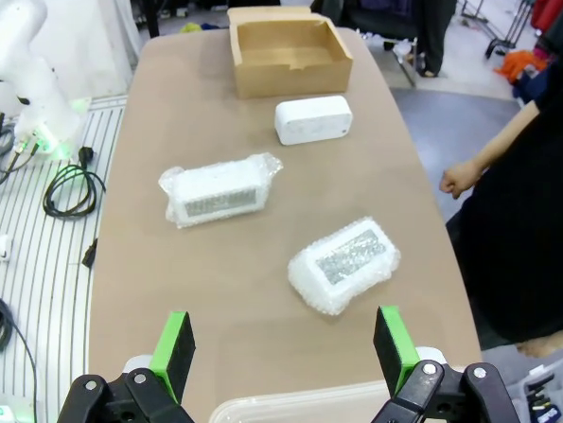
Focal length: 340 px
Which has the larger distance to the camera, the point at column 405, row 219 or the point at column 304, row 4?
A) the point at column 405, row 219
B) the point at column 304, row 4
B

Which has the larger distance to the camera, the point at column 388, row 109 or the point at column 505, row 216?
A) the point at column 505, row 216
B) the point at column 388, row 109
B

Which has the larger distance to the camera, the point at column 217, row 362 or the point at column 327, row 128?
A) the point at column 217, row 362
B) the point at column 327, row 128
B

How far does the camera sit from the point at column 24, row 167?
A) 46.5 centimeters
B) 74.5 centimeters
B

What is the true 3D distance from the point at column 505, row 216 to the point at column 304, row 4?
A) 514.3 centimeters
B) 273.7 centimeters
C) 966.6 centimeters
B

How far from the point at column 388, row 109 is the point at column 327, row 128?
A) 19.0 centimeters
B) 9.1 centimeters
A

